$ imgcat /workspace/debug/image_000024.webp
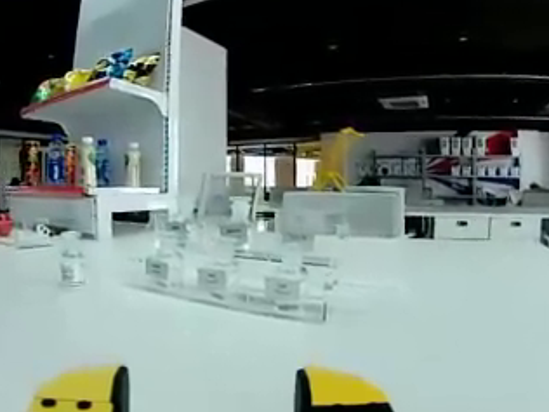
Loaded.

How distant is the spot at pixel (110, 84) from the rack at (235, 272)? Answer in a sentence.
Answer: That's roughly 0.894 meters.
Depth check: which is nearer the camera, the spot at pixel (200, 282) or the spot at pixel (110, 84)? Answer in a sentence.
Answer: The spot at pixel (200, 282) is closer to the camera.
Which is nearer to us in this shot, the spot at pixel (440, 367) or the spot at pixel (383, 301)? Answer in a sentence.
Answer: The spot at pixel (440, 367) is the nearer one.
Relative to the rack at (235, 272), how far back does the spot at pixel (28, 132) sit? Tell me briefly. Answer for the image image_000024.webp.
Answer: Around 4.427 meters, I think.
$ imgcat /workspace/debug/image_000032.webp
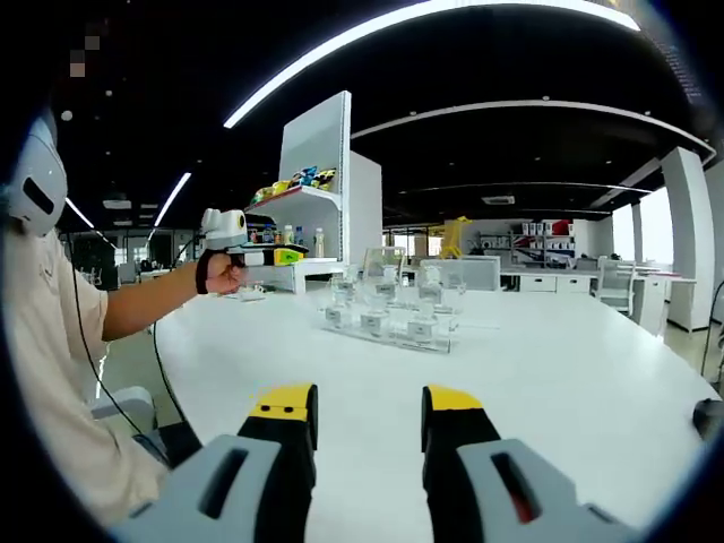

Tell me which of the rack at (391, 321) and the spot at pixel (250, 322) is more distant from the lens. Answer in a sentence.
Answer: The spot at pixel (250, 322) sits farther back.
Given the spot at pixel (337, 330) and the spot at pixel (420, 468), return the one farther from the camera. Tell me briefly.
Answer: the spot at pixel (337, 330)
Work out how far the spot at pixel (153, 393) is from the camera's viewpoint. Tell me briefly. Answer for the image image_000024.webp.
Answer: Roughly 0.268 meters.
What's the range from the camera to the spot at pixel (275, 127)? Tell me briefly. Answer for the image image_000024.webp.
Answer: About 5.641 meters from the camera.
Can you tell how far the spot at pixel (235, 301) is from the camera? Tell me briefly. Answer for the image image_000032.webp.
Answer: Approximately 0.902 meters.
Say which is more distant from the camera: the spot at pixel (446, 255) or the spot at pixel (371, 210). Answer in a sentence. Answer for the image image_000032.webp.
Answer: That's the spot at pixel (371, 210).
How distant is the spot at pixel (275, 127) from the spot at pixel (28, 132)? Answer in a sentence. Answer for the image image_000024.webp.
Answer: It's about 4.089 meters.
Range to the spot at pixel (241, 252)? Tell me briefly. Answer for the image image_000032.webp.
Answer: Roughly 0.354 meters.
